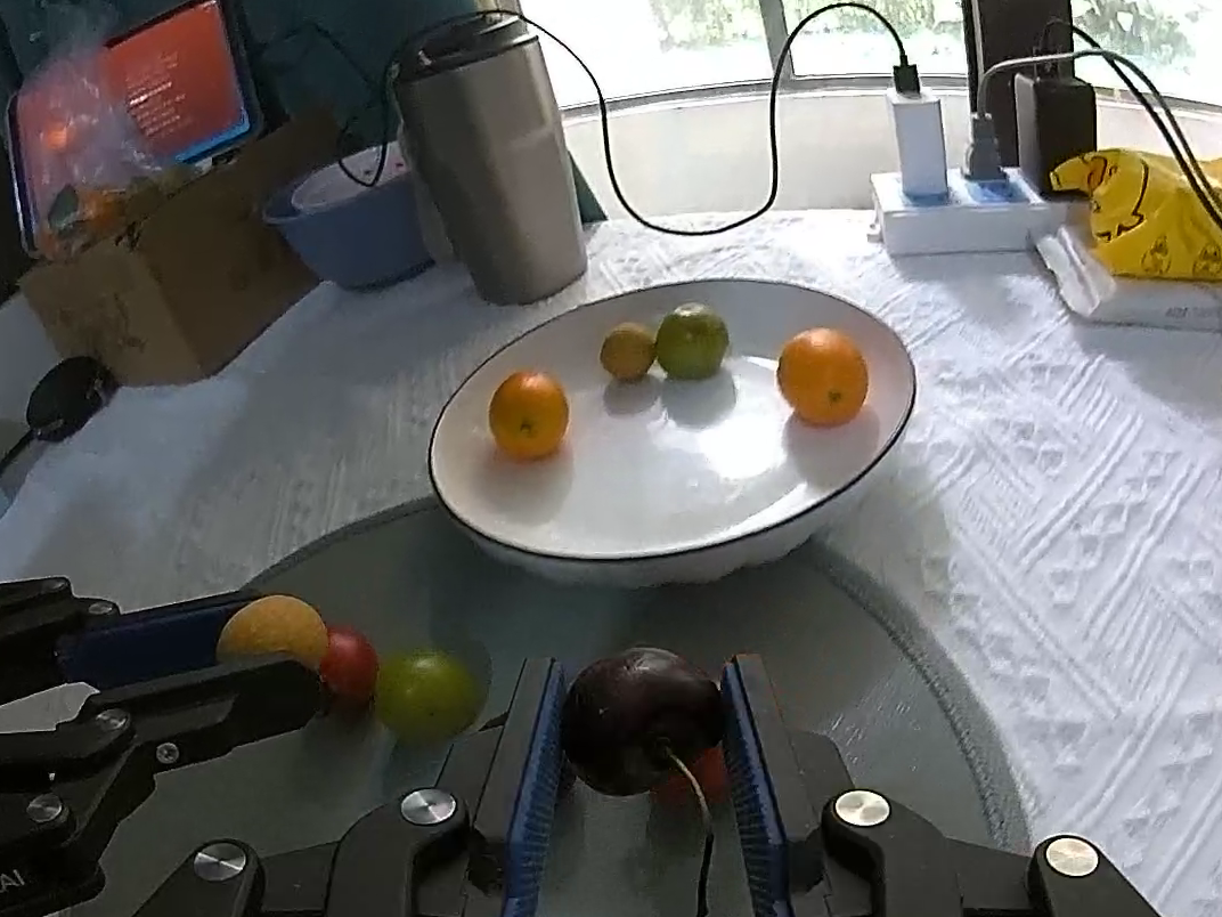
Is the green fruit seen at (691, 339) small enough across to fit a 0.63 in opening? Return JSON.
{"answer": false}
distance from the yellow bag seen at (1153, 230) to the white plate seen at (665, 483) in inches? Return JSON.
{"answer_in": 9.6}
